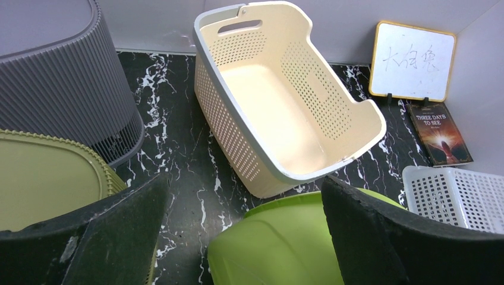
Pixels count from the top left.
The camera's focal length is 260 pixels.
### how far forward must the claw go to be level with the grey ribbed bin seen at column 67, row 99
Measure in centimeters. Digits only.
16.4

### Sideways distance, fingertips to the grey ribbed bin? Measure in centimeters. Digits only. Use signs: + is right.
-22.3

